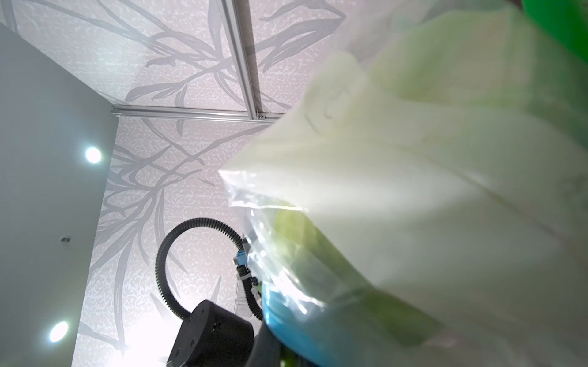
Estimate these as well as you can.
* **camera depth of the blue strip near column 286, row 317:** 0.070m
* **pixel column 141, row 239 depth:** 0.764m
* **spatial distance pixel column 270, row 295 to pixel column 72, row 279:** 0.997m
